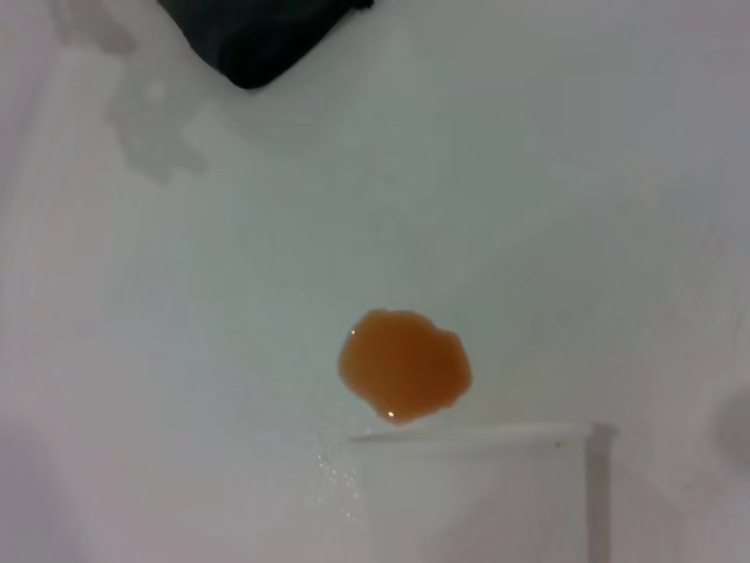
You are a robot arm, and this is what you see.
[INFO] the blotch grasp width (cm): 4.7
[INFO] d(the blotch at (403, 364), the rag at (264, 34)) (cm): 14.3
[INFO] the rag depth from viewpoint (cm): 28.6
